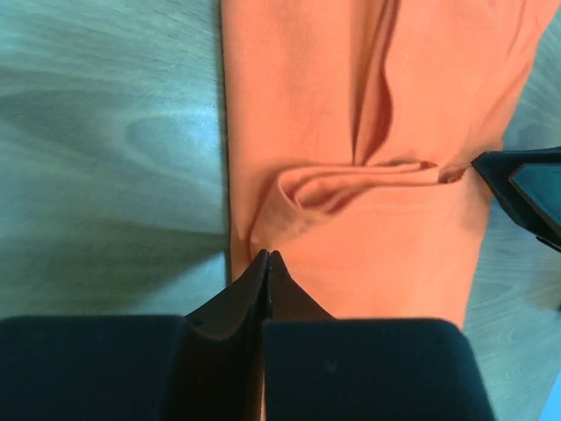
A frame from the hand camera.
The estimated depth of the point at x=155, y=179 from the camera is 12.8 cm.
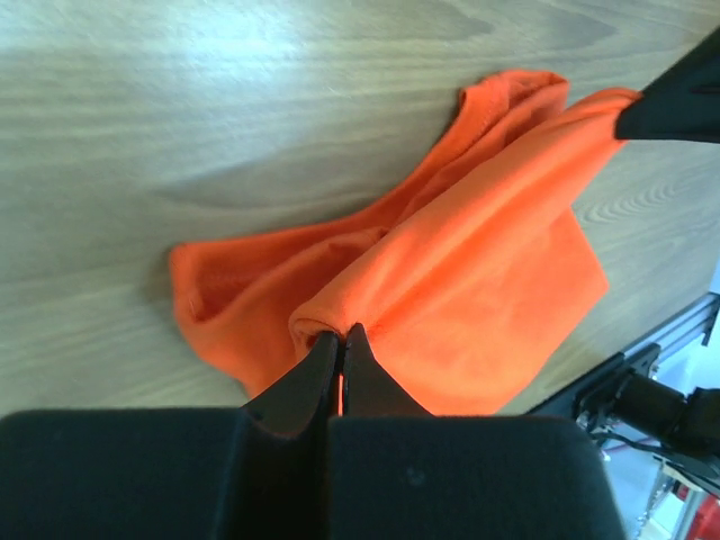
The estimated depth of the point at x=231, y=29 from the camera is 16.4 cm.
